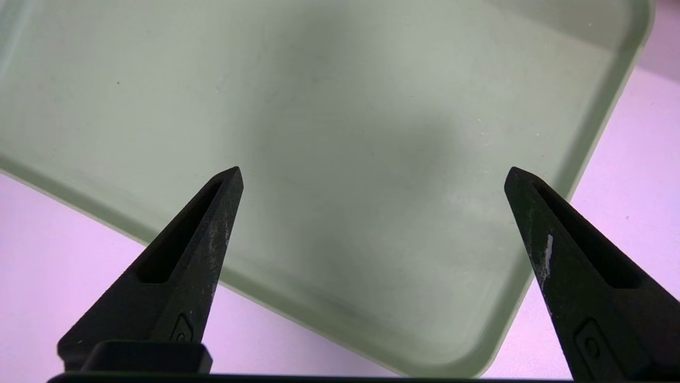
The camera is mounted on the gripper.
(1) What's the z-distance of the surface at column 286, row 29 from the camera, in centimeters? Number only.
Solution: 22.2
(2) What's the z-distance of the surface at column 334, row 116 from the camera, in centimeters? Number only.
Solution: 21.8
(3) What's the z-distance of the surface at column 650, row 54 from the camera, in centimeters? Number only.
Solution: 20.3
